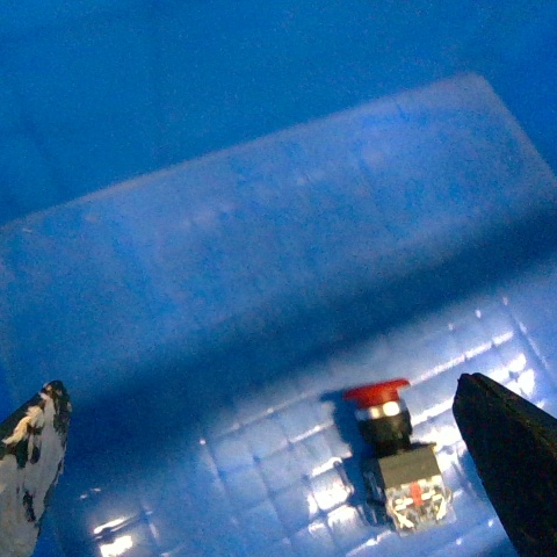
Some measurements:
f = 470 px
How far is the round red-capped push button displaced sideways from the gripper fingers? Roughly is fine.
Right by 7 centimetres

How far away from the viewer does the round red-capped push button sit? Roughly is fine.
Approximately 25 centimetres

